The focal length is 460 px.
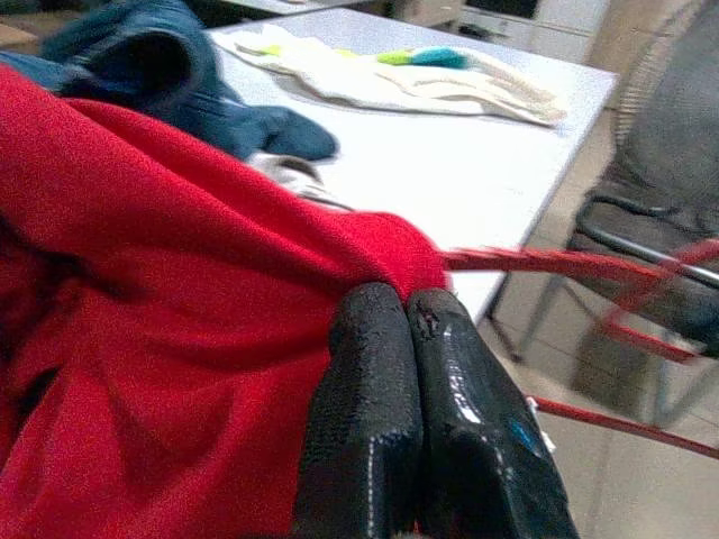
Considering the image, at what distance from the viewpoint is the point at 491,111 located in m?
0.626

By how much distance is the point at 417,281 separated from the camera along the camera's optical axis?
3.95 inches

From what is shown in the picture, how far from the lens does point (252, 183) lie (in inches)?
4.17

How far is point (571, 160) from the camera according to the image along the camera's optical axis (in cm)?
53.0

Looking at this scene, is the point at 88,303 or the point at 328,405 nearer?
the point at 328,405

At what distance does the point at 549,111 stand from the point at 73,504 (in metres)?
0.668

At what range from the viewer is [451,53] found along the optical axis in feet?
2.155

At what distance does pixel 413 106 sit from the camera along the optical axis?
1.958 feet

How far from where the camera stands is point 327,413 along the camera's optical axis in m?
0.063

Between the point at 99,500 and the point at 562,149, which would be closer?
the point at 99,500

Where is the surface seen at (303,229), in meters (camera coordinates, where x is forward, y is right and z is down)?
(0.100, -0.013, -0.009)

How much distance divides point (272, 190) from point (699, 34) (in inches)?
40.62

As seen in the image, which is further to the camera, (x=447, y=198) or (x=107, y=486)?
(x=447, y=198)

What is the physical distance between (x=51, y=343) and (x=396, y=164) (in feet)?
1.232

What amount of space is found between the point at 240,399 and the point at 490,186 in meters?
0.403

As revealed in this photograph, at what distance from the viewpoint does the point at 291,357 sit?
10.9 centimetres

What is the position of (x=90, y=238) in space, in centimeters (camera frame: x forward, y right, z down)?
(12.5, -7.6, -0.9)

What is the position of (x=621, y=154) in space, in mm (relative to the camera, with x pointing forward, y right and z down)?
(954, 545, -247)

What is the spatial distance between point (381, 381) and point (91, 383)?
0.372 ft

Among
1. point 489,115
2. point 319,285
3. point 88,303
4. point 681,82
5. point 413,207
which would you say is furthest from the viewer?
point 681,82

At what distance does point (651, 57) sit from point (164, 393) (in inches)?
42.34

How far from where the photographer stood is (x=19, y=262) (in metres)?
0.153

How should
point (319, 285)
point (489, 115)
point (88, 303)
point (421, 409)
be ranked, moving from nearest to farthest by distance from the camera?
point (421, 409)
point (319, 285)
point (88, 303)
point (489, 115)
